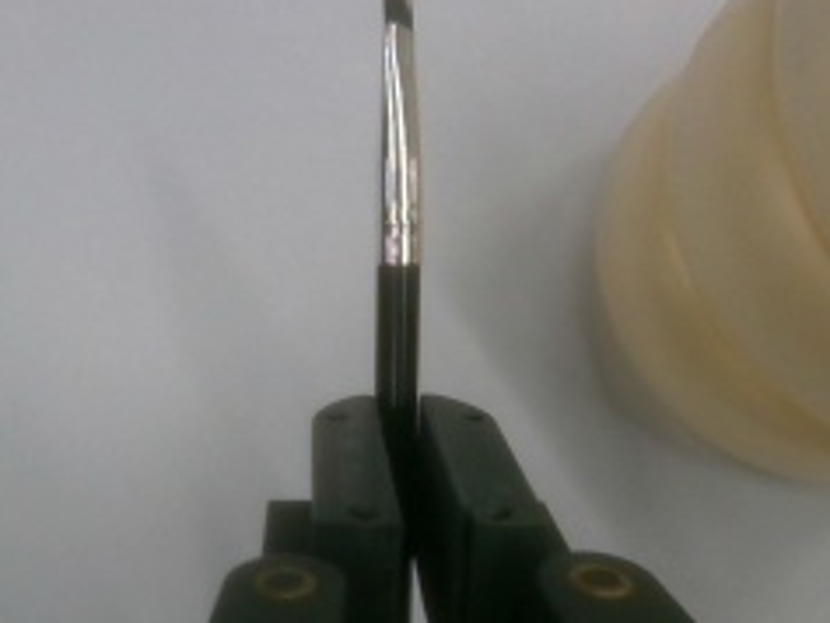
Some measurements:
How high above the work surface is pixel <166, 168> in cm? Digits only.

0.0

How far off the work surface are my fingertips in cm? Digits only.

6.2

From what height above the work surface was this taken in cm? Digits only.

17.2

